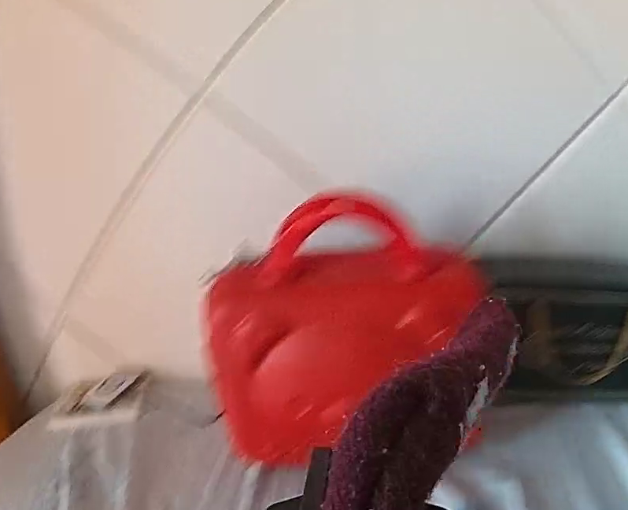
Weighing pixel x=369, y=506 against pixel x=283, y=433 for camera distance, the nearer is pixel x=369, y=506.
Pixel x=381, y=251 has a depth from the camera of 49.8 cm.
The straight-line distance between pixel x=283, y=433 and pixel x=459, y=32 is 55.2 cm.
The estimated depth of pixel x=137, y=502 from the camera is 48.7 cm.
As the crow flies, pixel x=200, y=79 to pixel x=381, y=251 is 34.6 cm.
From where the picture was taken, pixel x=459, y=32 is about 58.9 cm away.
